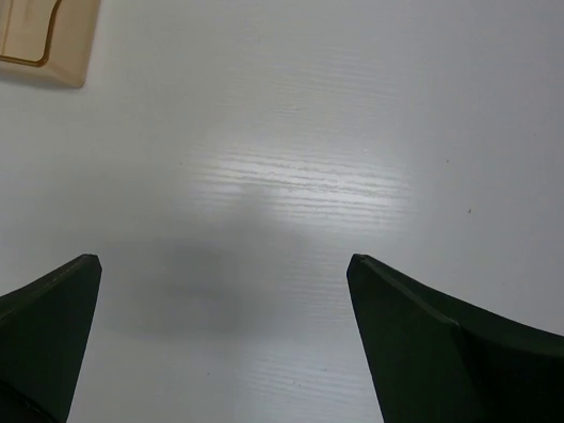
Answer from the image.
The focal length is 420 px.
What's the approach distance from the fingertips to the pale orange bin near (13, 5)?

231 millimeters

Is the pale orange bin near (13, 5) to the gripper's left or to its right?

left

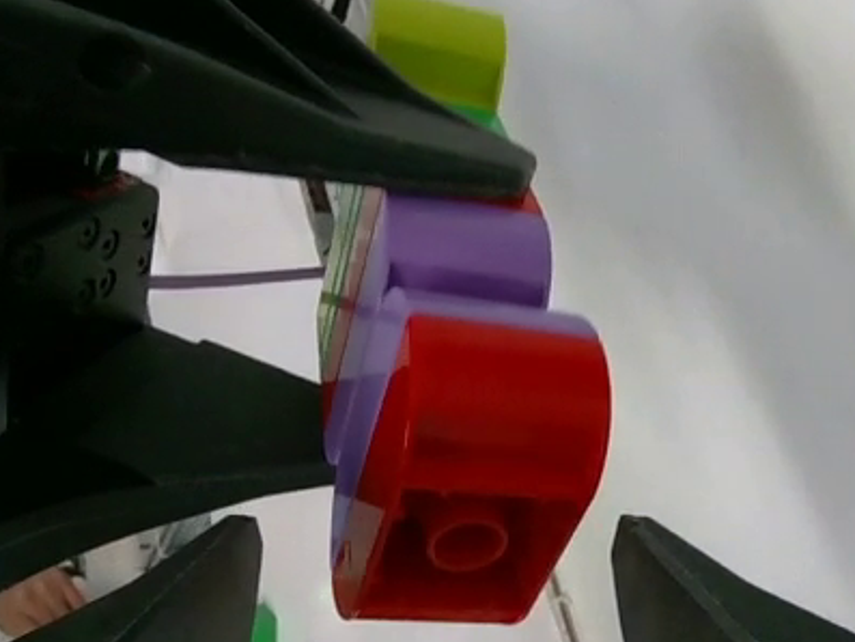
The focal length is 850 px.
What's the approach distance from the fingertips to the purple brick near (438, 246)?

37 millimeters

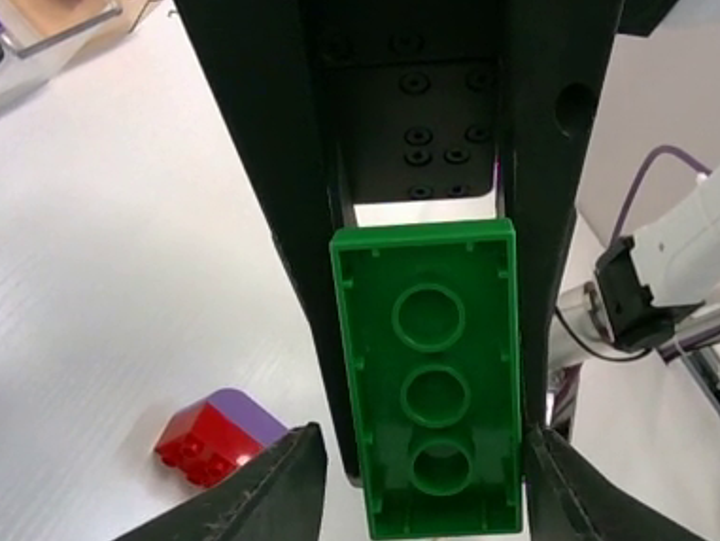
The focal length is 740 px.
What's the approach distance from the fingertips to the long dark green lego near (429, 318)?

11 millimeters

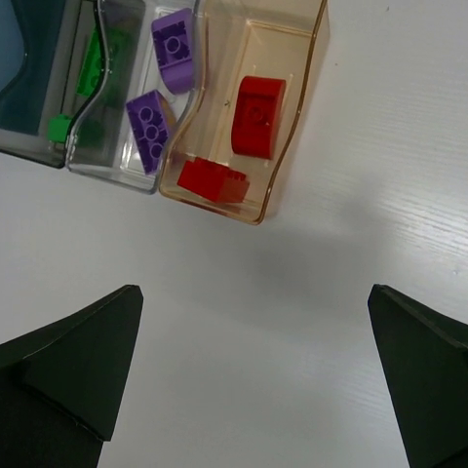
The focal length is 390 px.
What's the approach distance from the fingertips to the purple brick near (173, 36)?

240 millimeters

